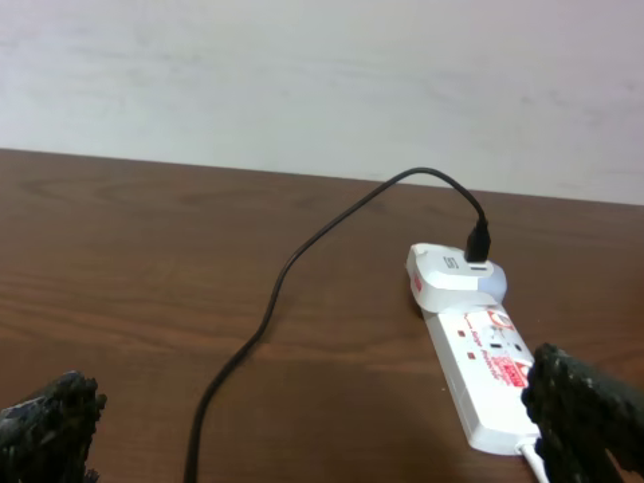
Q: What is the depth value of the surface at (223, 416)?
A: approx. 10.8 inches
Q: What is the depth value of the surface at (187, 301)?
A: approx. 14.3 inches
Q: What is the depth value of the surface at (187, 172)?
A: approx. 23.2 inches
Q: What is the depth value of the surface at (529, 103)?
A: approx. 23.0 inches
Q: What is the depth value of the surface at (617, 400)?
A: approx. 2.8 inches
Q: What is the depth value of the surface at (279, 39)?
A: approx. 21.0 inches
